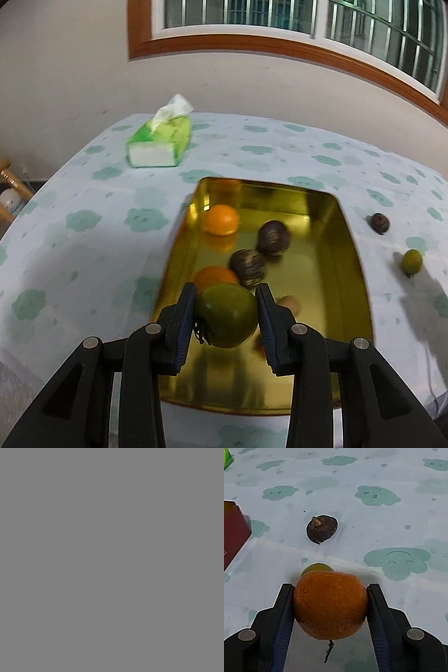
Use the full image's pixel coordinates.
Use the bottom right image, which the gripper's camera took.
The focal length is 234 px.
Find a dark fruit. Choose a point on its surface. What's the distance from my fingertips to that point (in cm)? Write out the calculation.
Where the fingertips would meet: pixel (331, 595), depth ≈ 12.9 cm
Dark fruit: pixel (321, 529), depth ≈ 26.7 cm
Forward = object depth - fingertip depth = 26.7 - 12.9 = 13.8 cm
Right of the fingertips ≈ -1.1 cm
Down from the fingertips ≈ -3.8 cm
Distance = √(forward² + right² + down²) = √(13.8² + (-1.1)² + (-3.8)²) = 14.4 cm
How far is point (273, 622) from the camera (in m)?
0.084
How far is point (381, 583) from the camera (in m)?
0.219
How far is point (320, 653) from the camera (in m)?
0.177
